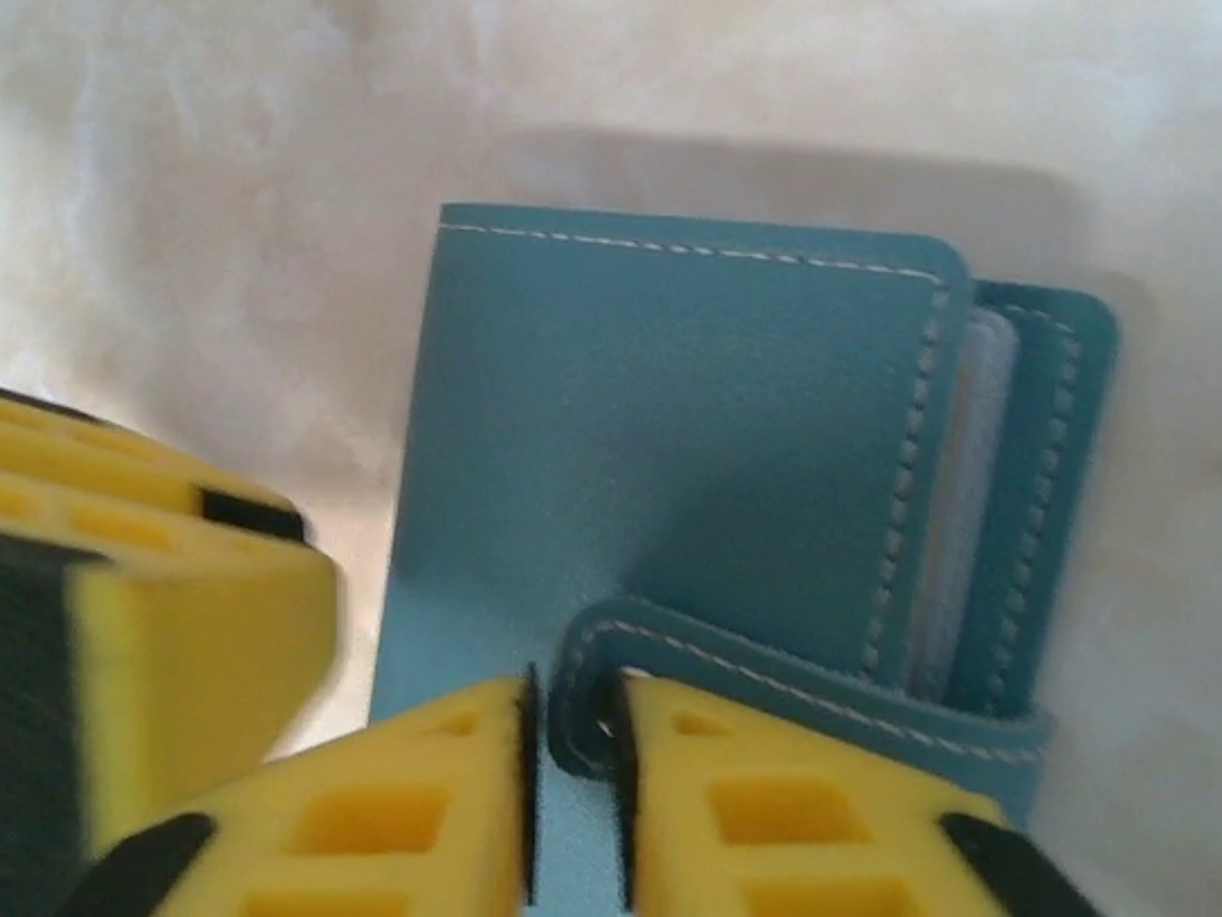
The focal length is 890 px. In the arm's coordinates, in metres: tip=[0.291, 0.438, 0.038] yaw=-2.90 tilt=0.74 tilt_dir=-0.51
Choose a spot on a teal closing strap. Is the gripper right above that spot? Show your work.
Teal closing strap: pixel (798, 704)
Going straight down, the gripper lands at: (588, 716)
Error right in the image: about 0.023 m
Error up in the image: about 0.006 m
Image right, in the arm's axes = (cos(yaw), sin(yaw)) = (cos(-2.90), sin(-2.90)) = (-0.971, -0.239)
Image up, in the arm's axes = (-sin(yaw), cos(yaw)) = (0.239, -0.971)
Move = error right * image right + error up * image up = 0.023 * (-0.971, -0.239) + 0.006 * (0.239, -0.971) = (-0.021, -0.011) m
Target = tip + move = (0.291, 0.438) + (-0.021, -0.011) = (0.270, 0.427) m
Distance to move = sqrt((-0.021)^2 + (-0.011)^2) = 0.024 m
Lined up (within 0.02 m)? 0.024 >= 0.02, so no
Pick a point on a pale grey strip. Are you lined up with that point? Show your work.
Pale grey strip: pixel (953, 513)
Going straight down, the gripper lands at: (588, 716)
Error right in the image: about 0.036 m
Error up in the image: about 0.023 m
Image right, in the arm's axes = (cos(yaw), sin(yaw)) = (cos(-2.90), sin(-2.90)) = (-0.971, -0.239)
Image up, in the arm's axes = (-sin(yaw), cos(yaw)) = (0.239, -0.971)
Move = error right * image right + error up * image up = 0.036 * (-0.971, -0.239) + 0.023 * (0.239, -0.971) = (-0.029, -0.031) m
Target = tip + move = (0.291, 0.438) + (-0.029, -0.031) = (0.262, 0.407) m
Distance to move = sqrt((-0.029)^2 + (-0.031)^2) = 0.042 m
Lined up (within 0.02 m)? 0.042 >= 0.02, so no
